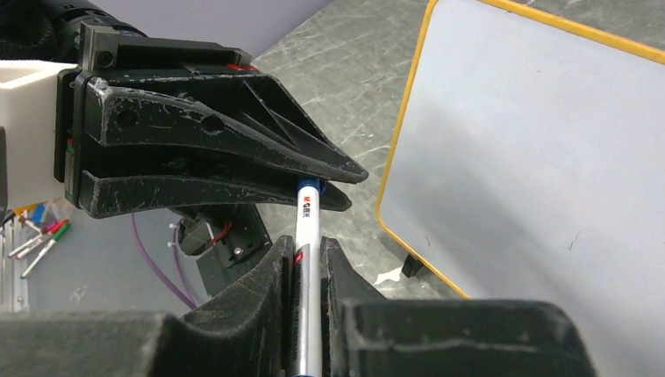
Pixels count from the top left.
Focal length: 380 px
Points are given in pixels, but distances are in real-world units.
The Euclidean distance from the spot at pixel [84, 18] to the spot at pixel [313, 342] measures 19.3 cm.
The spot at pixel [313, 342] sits 10.9 cm from the camera.
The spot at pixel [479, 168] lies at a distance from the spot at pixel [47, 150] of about 30.3 cm.
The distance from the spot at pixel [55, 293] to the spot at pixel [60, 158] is 71.1 cm.
